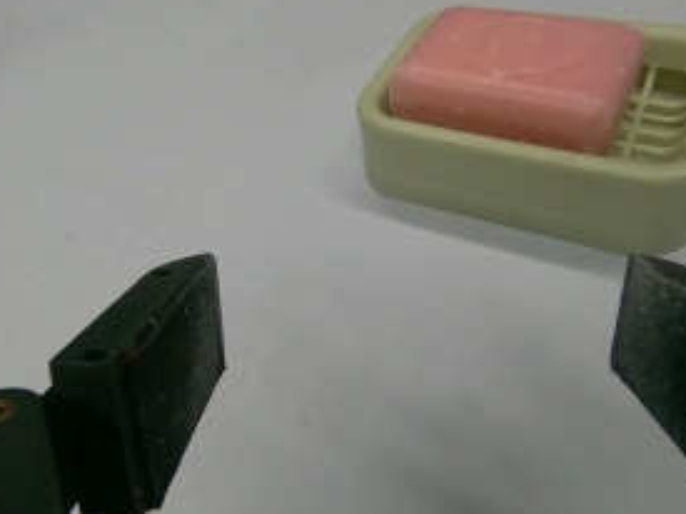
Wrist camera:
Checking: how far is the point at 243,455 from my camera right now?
159 mm
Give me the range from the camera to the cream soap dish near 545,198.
174 mm
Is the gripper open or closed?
The gripper is open, with its fingers spread apart.
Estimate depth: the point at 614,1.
268 mm
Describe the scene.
A pink bar of soap rests in a pale yellow-green soap dish on a plain white surface. Two dark gripper fingers reach in from the lower left and right edges of the view.
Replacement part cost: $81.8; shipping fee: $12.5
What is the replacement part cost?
The replacement part costs $81.8.
